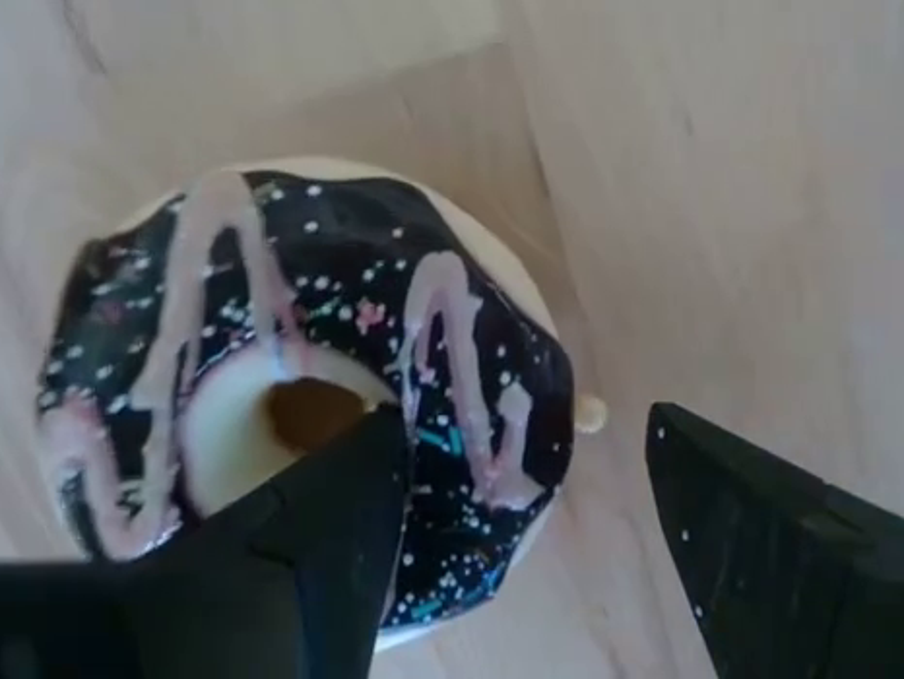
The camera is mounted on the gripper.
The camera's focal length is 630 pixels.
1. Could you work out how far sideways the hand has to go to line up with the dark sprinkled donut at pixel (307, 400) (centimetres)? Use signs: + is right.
-3.8
